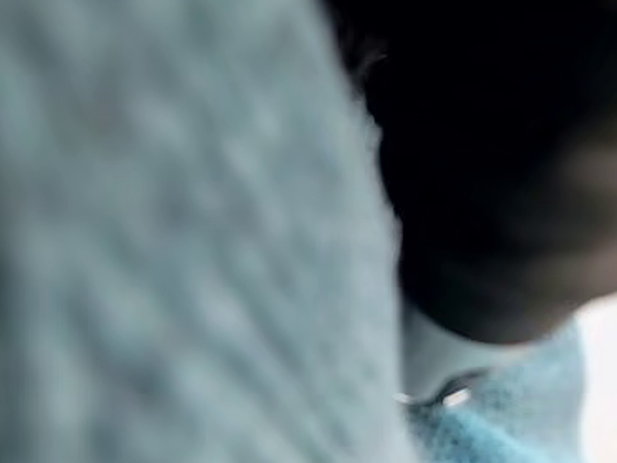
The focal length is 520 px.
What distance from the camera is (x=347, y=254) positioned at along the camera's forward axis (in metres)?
0.062

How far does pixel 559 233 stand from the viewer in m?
0.062

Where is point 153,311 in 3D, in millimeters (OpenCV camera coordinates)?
(-13, 7, 43)

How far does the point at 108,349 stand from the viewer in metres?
0.039

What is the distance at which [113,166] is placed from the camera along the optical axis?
4.1 centimetres

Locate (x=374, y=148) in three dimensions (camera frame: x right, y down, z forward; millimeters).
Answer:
(9, -11, 69)

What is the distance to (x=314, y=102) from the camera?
60 millimetres

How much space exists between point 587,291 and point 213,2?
0.057m

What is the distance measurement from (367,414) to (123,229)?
3.5cm

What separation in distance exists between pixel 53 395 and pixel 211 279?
1.7cm

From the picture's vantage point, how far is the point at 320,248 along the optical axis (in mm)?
51

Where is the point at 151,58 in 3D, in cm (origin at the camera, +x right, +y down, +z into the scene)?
(-1.2, -1.3, 4.2)

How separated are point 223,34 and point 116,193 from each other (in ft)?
0.052

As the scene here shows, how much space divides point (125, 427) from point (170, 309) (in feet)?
0.033

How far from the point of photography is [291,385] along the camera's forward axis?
0.149 feet

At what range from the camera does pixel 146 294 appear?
0.043 meters

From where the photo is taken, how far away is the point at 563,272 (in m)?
0.066
